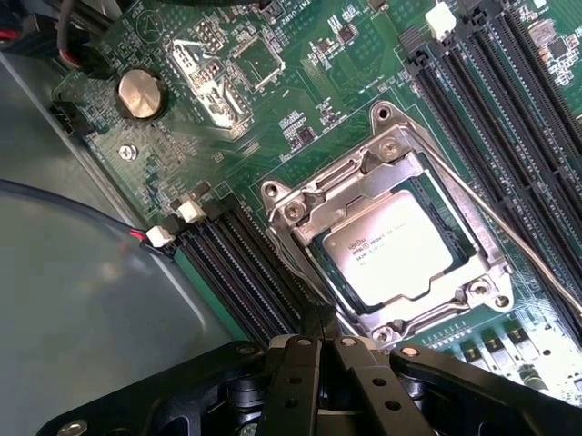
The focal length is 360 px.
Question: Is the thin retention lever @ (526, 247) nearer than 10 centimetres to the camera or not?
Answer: No

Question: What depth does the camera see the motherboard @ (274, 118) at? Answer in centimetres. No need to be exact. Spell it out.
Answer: Fifteen centimetres

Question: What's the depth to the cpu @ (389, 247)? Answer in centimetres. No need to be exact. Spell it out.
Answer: Fifteen centimetres

